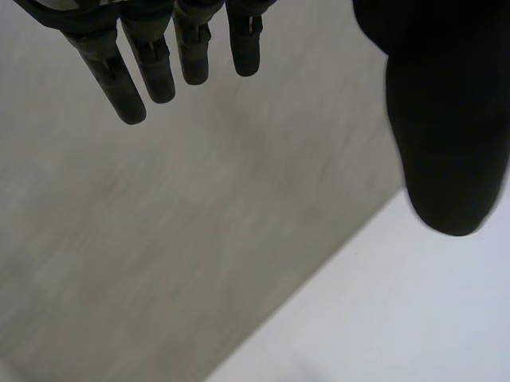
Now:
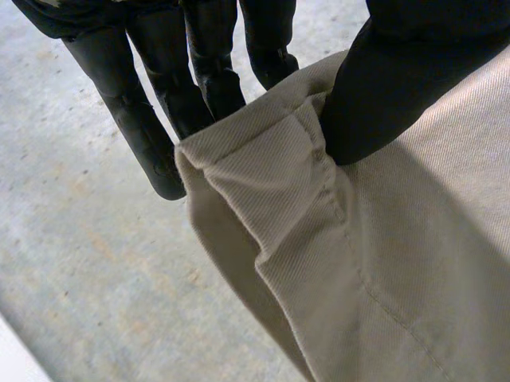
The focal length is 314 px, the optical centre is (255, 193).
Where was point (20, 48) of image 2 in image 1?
out of view
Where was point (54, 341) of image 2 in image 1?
out of view
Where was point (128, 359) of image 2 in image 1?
[22, 262]
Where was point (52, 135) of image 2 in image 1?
out of view
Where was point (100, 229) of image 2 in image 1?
out of view
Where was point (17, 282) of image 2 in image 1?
out of view
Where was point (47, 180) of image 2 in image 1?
out of view
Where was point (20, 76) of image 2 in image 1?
out of view
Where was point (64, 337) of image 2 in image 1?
out of view
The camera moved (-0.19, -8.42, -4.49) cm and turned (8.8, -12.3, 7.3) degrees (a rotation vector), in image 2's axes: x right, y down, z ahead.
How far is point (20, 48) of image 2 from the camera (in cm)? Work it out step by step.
Same point in image 1: out of view, so can't triangulate
Depth ≈ 74.0 cm
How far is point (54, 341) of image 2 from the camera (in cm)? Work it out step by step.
Same point in image 1: out of view, so can't triangulate
Depth ≈ 60.6 cm
